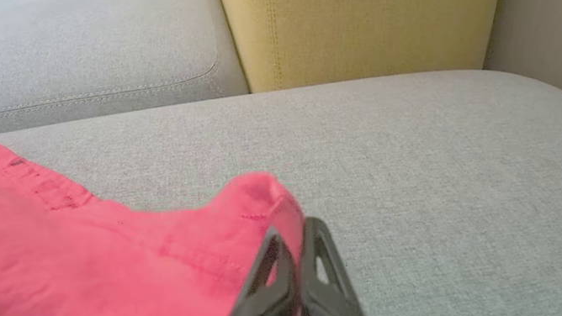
- What margin of depth does pixel (358, 25) have over pixel (418, 237)? A rough figure will do. Answer in a sentence.
- I'd say 28cm.
- What margin of depth does pixel (321, 67) have over pixel (167, 182)? A rough figure will do. Answer in a sentence.
- I'd say 24cm.
- What margin of depth does pixel (221, 8) have over pixel (397, 44)? A rough figure will do. Answer in a sentence.
- I'd say 38cm.
- 60cm — is pixel (538, 8) closer than that to the camera? Reply YES or NO.
- YES.
- Please determine how far apart pixel (418, 237) and pixel (538, 8) are. A rough figure will do. Tell me briefly.
- Best guess: 40cm.
- What is the distance between pixel (167, 182) and pixel (397, 44), measured point to point? A rough figure will do. Answer in a sentence.
- The distance is about 36cm.
